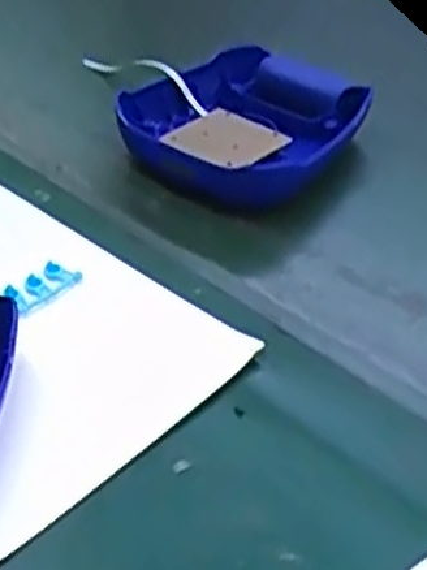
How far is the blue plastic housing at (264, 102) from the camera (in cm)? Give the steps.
Edges: (115, 103), (372, 103)
True span: about 20.9 cm
Span in pixels = 372 - 115 = 257 px
Focal length: about 920 px
Distance from the camera = focal length * true span / span in pixels = 920 * 20.9 / 257 = 74.8 cm
